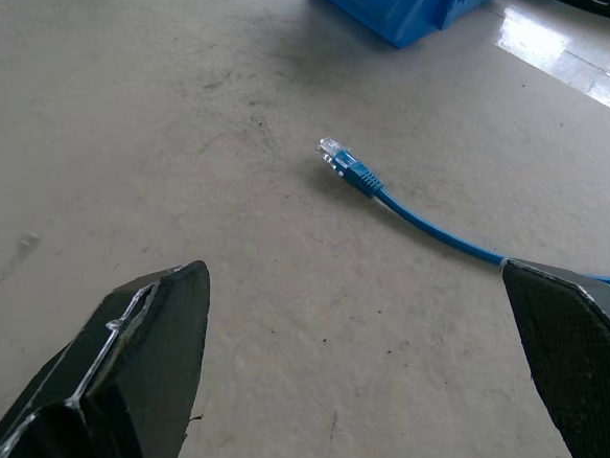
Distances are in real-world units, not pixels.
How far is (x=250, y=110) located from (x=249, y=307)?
0.122 metres

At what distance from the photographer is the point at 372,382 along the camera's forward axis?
0.163 metres

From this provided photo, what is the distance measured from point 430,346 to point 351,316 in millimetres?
35

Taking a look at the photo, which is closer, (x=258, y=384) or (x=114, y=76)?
(x=258, y=384)

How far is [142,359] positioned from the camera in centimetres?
6.4

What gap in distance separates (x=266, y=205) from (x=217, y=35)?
14.6 centimetres

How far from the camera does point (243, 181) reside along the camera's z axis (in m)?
0.214

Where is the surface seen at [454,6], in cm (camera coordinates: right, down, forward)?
(10.3, -15.2, 28.0)

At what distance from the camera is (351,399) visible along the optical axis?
15.8 centimetres

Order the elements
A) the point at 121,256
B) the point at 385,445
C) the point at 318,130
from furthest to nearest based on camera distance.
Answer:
the point at 318,130 → the point at 121,256 → the point at 385,445

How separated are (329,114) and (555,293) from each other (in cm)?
18.6

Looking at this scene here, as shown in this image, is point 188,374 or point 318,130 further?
point 318,130

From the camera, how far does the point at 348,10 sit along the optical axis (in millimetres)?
290

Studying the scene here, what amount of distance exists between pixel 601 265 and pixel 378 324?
0.380 ft

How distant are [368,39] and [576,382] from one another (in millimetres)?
264

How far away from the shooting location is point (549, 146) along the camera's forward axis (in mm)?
237

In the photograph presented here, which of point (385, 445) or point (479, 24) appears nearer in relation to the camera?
point (385, 445)

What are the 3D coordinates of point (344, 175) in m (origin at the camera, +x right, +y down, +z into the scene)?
(0.019, -0.027, 0.206)

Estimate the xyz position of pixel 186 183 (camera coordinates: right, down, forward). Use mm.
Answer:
(-61, -23, 213)

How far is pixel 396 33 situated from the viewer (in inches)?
10.47

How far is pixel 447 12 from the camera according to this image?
0.274 metres

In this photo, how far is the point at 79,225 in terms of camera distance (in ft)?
0.623

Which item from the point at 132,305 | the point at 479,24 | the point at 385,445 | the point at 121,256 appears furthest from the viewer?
the point at 479,24
